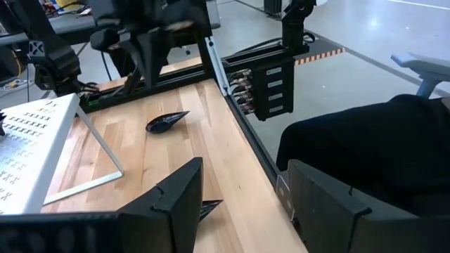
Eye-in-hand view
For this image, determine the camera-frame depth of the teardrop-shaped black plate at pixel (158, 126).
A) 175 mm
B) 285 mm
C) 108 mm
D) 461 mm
D) 461 mm
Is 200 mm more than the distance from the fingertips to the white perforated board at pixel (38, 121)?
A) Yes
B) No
B) No
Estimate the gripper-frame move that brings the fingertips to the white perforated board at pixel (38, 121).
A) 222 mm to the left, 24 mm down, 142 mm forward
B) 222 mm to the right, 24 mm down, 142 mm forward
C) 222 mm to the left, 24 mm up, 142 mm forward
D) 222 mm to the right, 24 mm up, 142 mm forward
A) 222 mm to the left, 24 mm down, 142 mm forward
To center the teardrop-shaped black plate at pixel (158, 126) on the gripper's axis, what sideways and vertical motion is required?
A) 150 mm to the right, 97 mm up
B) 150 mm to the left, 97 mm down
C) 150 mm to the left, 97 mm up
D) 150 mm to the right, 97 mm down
B) 150 mm to the left, 97 mm down
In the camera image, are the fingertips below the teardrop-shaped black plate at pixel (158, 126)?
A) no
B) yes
B) yes
